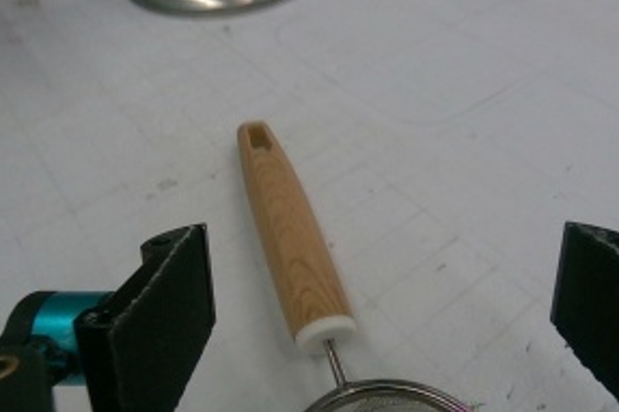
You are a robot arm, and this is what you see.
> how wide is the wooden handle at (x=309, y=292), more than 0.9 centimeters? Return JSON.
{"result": true}
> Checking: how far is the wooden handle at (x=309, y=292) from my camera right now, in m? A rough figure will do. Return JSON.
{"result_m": 0.15}
